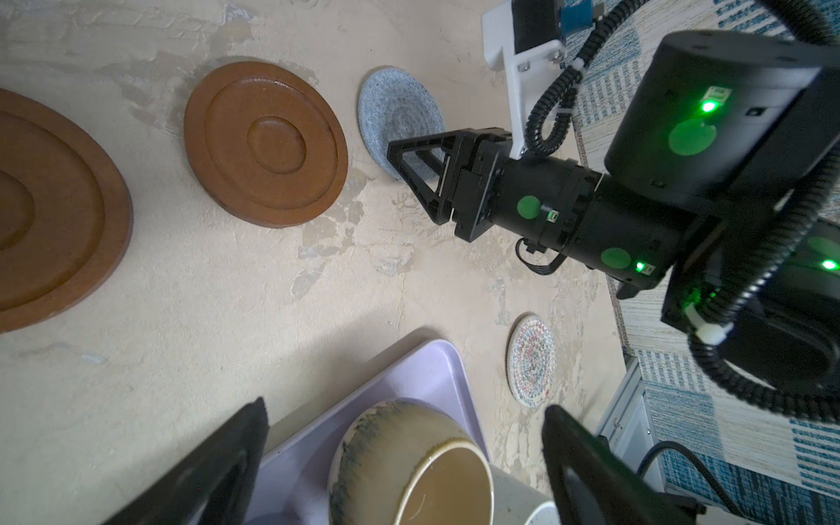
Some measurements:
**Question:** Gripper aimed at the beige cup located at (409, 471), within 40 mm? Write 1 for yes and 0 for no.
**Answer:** 0

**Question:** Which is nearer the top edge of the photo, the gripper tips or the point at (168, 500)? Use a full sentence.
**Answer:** The gripper tips are nearer the top of the photo than the point at (168, 500).

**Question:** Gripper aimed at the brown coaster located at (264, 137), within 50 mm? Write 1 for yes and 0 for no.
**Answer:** 0

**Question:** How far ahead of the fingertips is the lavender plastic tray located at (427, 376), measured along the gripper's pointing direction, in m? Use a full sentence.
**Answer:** Along the tool axis, the lavender plastic tray located at (427, 376) sits beyond the tool tip by 0.139 m.

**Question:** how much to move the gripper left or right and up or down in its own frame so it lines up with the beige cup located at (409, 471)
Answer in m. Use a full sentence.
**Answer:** The in-plane displacement from the gripper axis to the beige cup located at (409, 471) amounts to 0.005 m right and 0.083 m down.

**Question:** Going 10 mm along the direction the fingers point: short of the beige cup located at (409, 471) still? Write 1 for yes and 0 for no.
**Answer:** 1

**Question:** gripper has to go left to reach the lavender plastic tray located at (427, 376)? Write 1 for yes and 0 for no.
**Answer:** 0

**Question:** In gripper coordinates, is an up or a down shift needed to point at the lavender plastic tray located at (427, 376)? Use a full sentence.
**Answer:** For pointing at the lavender plastic tray located at (427, 376), the required vertical shift in the gripper's own frame is down.

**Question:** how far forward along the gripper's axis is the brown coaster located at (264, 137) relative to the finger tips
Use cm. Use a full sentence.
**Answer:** The approach-axis offset between the TCP and the brown coaster located at (264, 137) is 16.3 cm.

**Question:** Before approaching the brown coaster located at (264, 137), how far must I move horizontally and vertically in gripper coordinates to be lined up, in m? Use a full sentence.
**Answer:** The alignment correction needed for the brown coaster located at (264, 137) in the tool frame is 0.097 m left and 0.063 m up.

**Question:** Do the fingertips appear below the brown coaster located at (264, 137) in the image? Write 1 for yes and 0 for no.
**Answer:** 1.

